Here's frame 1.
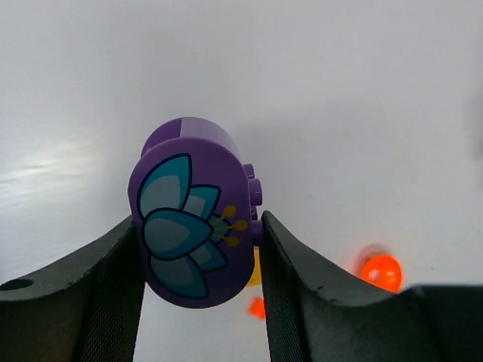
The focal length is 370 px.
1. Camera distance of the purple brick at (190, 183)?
Approximately 0.119 m
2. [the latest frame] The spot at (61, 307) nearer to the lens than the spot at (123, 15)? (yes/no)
Yes
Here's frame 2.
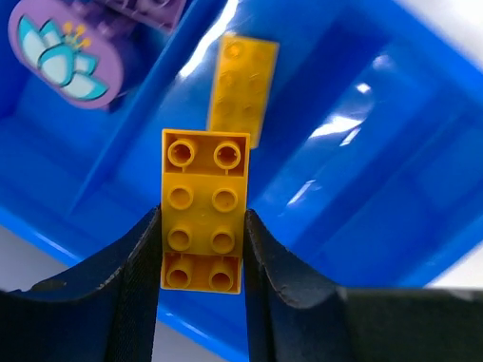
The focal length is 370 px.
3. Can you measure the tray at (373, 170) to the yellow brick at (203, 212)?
Approximately 0.158 m
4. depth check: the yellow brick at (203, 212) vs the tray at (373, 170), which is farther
The tray
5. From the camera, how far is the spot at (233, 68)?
Approximately 0.214 m
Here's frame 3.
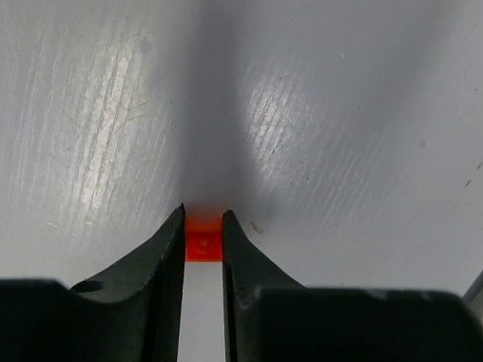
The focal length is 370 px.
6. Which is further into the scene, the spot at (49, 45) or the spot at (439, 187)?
The spot at (439, 187)
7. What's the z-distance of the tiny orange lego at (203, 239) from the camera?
Approximately 0.149 m
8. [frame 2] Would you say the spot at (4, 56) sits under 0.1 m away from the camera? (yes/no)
No
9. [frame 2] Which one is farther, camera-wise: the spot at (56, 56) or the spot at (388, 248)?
The spot at (388, 248)
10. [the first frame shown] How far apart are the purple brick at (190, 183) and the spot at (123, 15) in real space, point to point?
Approximately 0.250 m
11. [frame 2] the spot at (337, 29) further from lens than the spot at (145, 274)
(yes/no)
Yes
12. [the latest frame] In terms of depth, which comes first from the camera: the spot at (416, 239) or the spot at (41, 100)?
The spot at (41, 100)
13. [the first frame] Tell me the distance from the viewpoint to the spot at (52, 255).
Approximately 0.296 m
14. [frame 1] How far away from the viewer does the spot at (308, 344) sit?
Approximately 0.064 m
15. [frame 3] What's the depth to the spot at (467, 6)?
Approximately 0.126 m
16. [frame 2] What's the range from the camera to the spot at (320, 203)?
Approximately 0.268 m
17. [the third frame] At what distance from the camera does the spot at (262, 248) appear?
Approximately 0.162 m
